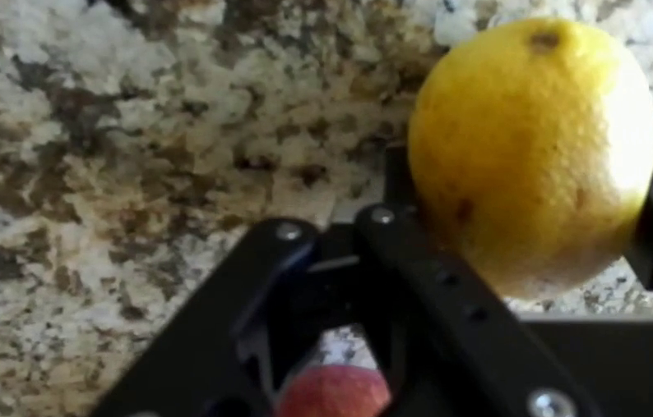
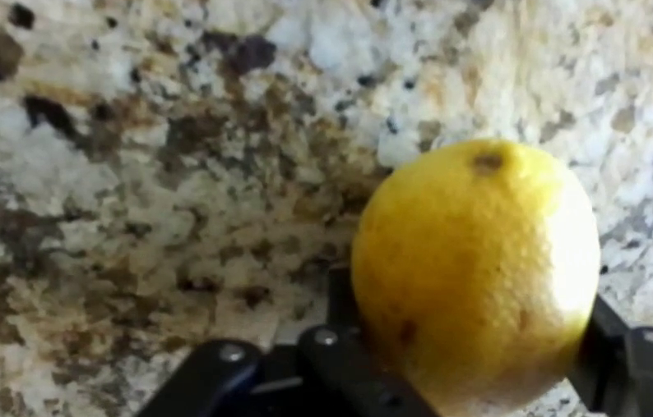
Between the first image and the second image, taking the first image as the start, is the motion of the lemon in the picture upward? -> No.
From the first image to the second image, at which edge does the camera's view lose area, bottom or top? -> Bottom.
